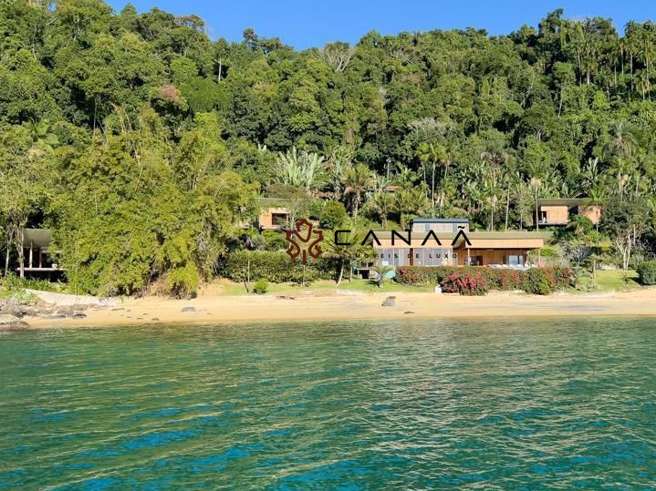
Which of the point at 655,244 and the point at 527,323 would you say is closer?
the point at 527,323

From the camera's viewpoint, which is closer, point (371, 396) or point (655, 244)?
point (371, 396)

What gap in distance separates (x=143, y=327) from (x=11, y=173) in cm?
2155

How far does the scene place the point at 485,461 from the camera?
1127 cm

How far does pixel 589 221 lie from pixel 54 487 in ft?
229

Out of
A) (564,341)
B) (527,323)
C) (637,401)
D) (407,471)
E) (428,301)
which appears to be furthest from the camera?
(428,301)

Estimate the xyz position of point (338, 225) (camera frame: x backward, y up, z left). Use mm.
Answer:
(-65120, 2091, -1104)

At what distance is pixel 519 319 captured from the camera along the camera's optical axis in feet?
118

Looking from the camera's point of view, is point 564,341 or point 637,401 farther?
point 564,341

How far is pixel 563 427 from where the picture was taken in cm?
1321

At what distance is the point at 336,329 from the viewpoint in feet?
106

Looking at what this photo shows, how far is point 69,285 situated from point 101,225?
5.22 m

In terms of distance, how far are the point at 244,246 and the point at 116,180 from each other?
13096 millimetres

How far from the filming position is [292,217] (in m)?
62.4

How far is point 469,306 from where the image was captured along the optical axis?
4153cm

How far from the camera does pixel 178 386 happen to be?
18388 millimetres

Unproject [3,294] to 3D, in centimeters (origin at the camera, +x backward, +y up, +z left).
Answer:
(-4317, -327, 2145)

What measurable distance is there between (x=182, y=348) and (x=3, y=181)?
27729 millimetres

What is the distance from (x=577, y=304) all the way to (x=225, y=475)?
36.4m

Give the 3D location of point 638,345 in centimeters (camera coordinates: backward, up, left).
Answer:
(-2494, -419, -1291)

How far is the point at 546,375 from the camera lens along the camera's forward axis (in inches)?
745

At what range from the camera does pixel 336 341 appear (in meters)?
27.7

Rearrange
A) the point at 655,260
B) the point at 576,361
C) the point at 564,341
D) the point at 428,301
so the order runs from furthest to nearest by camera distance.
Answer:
the point at 655,260 > the point at 428,301 > the point at 564,341 > the point at 576,361
